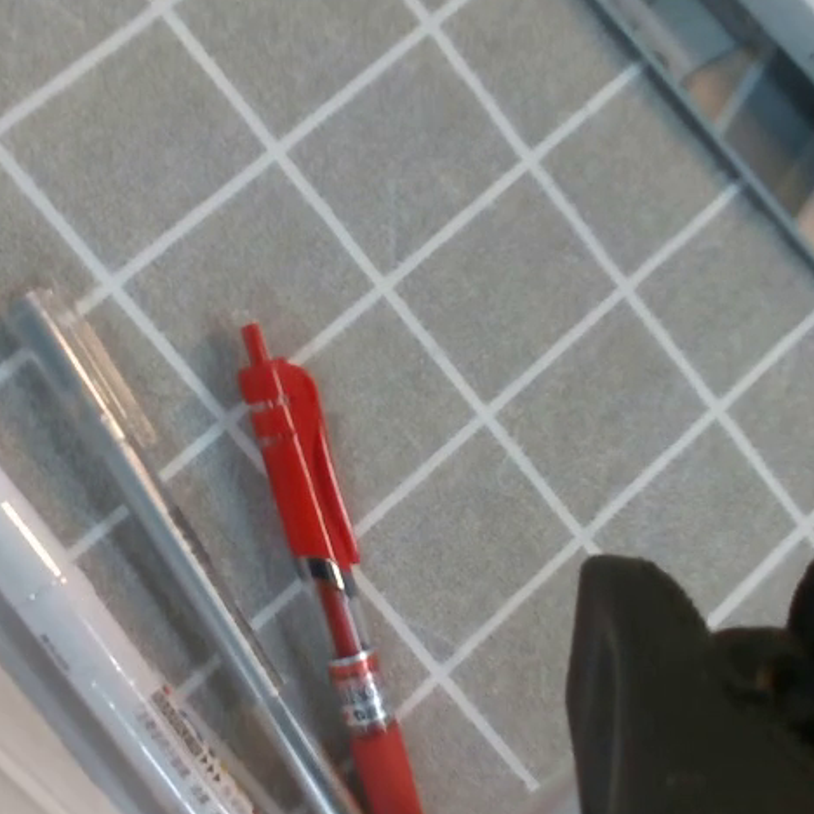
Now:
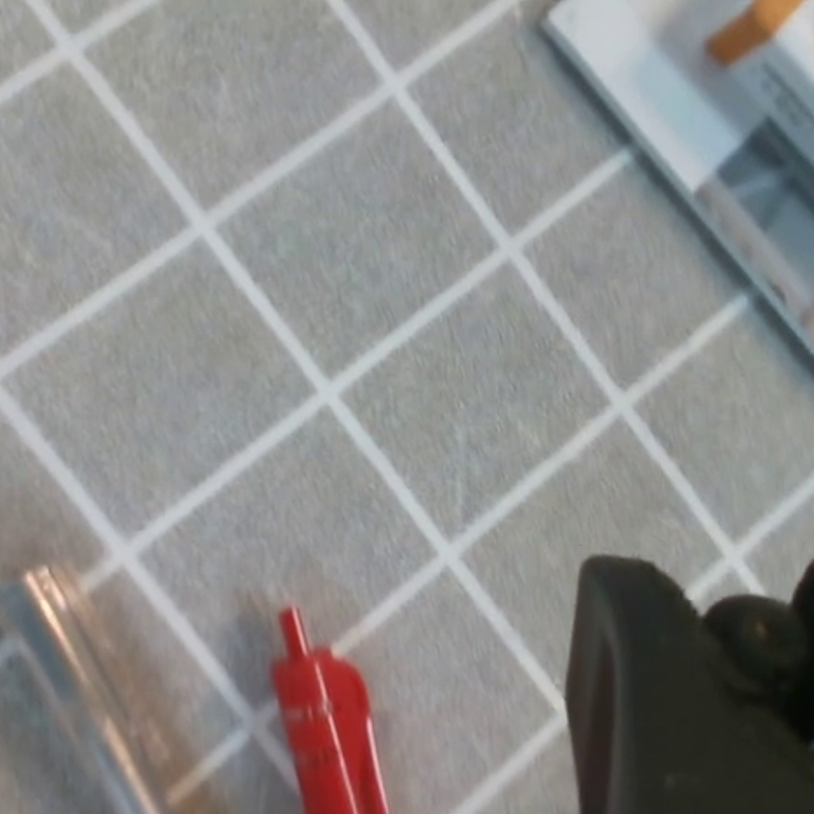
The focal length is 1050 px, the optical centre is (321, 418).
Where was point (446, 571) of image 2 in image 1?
[382, 300]
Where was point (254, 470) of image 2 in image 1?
[216, 215]
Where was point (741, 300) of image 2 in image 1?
[633, 69]
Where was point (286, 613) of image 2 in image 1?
[248, 327]
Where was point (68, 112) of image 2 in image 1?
out of view
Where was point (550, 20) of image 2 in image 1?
out of view
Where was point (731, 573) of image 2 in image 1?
[624, 303]
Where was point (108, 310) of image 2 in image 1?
[85, 79]
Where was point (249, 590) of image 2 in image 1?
[217, 314]
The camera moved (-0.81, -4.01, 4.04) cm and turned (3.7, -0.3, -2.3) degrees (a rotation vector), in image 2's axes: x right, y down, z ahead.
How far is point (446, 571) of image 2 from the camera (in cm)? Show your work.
In image 1: (382, 300)
Lens distortion: small
With the camera's turn undone = (382, 300) rotated by (-3.7, 0.3, 2.3) degrees = (391, 371)
Shift in y = 371 - 571 = -200 px
Pixels from centre = 371 - 418 = -47 px
Depth = (focal length * move down - pixels from centre * move ahead) / shift = (1050 * (-4.01) - (-47) * 4.04) / (-200) = (-4210.5 - (-189.88)) / (-200) = -4020.62 / (-200) = 20.1 cm
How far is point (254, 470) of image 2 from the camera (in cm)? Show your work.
In image 1: (216, 215)
Lens distortion: small
With the camera's turn undone = (216, 215) rotated by (-3.7, 0.3, 2.3) degrees = (229, 281)
Shift in y = 281 - 470 = -189 px
Pixels from centre = 281 - 418 = -137 px
Depth = (focal length * move down - pixels from centre * move ahead) / shift = (1050 * (-4.01) - (-137) * 4.04) / (-189) = (-4210.5 - (-553.48)) / (-189) = -3657.02 / (-189) = 19.3 cm
